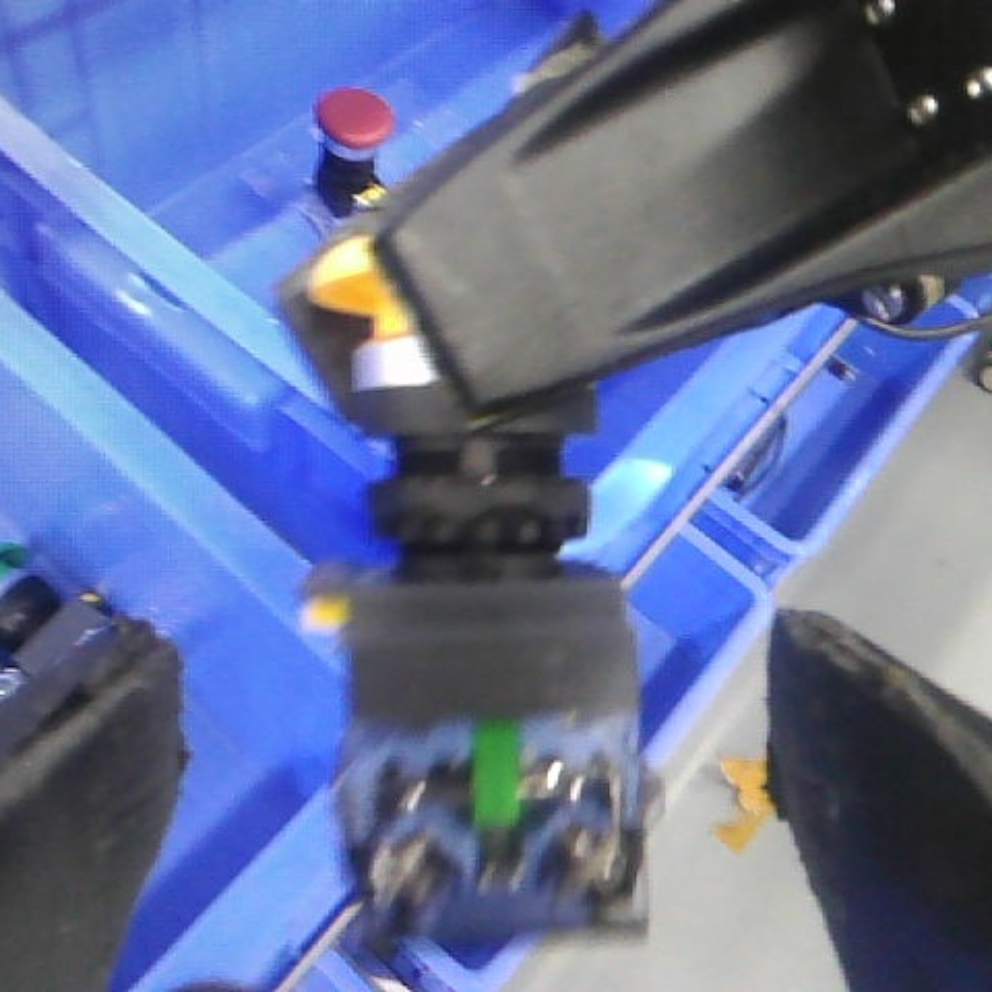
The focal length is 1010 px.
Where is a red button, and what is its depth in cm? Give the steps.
Pixel: (356, 118)
Endpoints: (317, 118), (393, 118)
Size in the image = 393 − 317 = 76 px
Physical size ≈ 3.7 cm
Depth = focal length × physical size / size in the image = 1010 × 3.7 / 76 = 49.2 cm
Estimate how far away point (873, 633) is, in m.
1.411
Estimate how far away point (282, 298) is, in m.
0.154
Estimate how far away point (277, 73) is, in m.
0.541
